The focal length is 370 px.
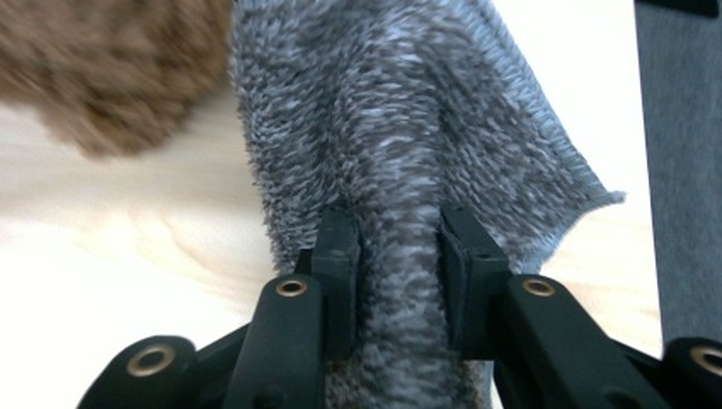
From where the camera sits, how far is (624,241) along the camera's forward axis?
16.7cm

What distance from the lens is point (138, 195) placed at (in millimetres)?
152

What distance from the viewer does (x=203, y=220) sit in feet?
0.497

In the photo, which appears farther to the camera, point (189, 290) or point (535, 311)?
point (189, 290)

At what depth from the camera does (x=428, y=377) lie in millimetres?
76

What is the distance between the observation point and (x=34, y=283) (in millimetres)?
139

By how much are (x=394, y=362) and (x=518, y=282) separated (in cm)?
3.0

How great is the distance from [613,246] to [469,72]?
0.126 meters

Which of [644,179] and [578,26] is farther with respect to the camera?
[578,26]

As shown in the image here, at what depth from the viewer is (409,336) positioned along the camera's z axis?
78mm

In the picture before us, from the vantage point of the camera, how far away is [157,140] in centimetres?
15.3

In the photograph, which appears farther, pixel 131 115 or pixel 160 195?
pixel 160 195

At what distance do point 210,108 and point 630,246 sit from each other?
20.0cm

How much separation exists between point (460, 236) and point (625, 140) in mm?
154

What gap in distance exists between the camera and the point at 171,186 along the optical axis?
154mm

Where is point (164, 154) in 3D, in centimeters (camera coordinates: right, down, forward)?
(-8.4, -2.1, 15.7)

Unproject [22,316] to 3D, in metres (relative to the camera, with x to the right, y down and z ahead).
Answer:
(-0.124, 0.041, 0.136)

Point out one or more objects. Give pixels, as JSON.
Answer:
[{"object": "bear", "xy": [94, 69]}]
